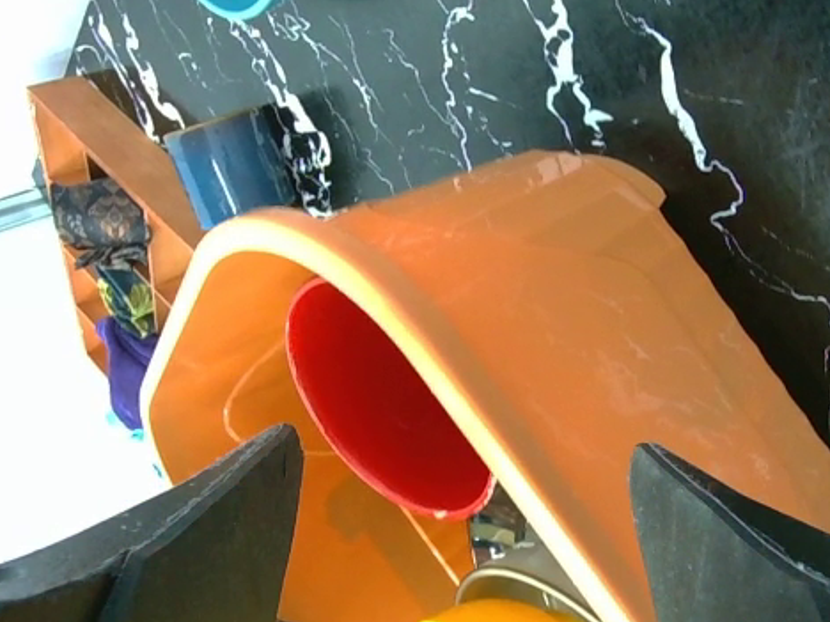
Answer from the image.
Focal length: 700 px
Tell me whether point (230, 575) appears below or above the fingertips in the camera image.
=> below
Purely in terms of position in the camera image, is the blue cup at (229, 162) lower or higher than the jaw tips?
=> higher
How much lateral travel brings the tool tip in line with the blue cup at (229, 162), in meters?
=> 0.14 left
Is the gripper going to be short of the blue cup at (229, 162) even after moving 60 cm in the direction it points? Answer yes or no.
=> no
